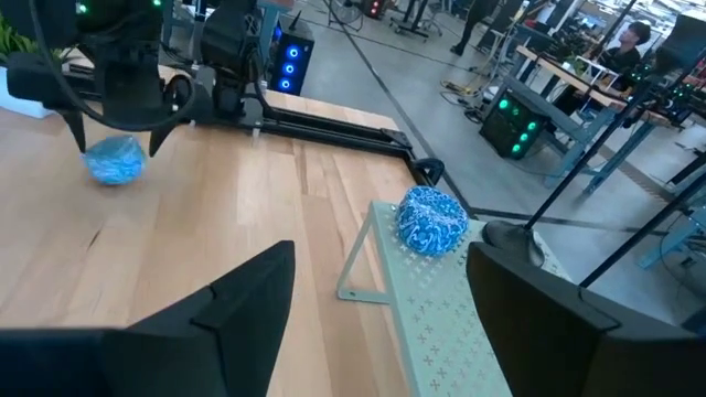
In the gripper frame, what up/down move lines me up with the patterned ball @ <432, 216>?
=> Move the gripper 67 millimeters down.
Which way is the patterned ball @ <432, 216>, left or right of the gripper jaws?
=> The patterned ball @ <432, 216>? right.
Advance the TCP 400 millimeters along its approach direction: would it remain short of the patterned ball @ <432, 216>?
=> no
